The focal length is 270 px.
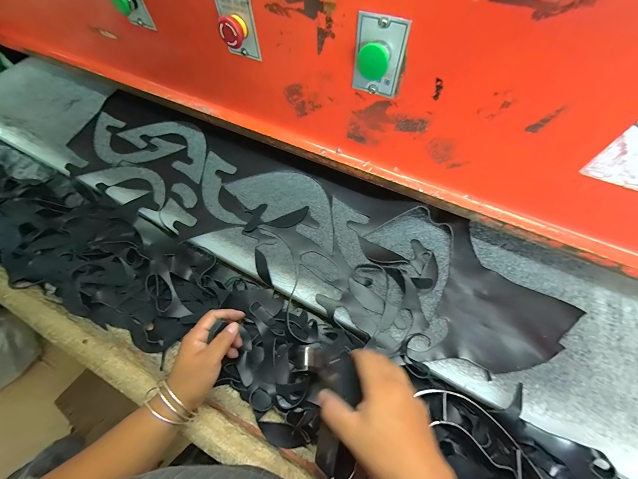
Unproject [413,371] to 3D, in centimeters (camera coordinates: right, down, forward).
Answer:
(13.6, 19.0, 39.1)

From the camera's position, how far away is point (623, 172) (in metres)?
0.31

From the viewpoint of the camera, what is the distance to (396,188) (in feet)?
1.56

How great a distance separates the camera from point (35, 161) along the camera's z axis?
58.2 cm

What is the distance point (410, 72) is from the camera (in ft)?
1.09

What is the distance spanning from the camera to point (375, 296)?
17.10 inches

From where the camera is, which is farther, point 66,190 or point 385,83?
point 66,190

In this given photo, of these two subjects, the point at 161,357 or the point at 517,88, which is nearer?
the point at 517,88

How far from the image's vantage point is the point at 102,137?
0.61 metres

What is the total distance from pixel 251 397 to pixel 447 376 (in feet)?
0.92

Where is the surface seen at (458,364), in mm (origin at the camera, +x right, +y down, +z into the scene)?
(203, 182, 394)

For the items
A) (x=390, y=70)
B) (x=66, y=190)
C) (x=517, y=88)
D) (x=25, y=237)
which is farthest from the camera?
(x=66, y=190)

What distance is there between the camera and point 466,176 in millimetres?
417

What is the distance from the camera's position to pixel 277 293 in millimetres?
478

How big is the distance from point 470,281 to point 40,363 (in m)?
1.76

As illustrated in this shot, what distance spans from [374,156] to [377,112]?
84mm

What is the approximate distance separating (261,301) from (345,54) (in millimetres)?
381

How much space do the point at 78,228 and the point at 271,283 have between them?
0.39 metres

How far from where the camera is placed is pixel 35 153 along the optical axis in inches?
22.83

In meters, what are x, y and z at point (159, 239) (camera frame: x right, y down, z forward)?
(-0.306, 0.000, 0.521)

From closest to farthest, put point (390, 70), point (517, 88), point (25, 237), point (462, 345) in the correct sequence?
point (517, 88) < point (390, 70) < point (462, 345) < point (25, 237)

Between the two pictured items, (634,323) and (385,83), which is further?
(634,323)

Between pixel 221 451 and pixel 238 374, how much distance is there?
0.09 metres
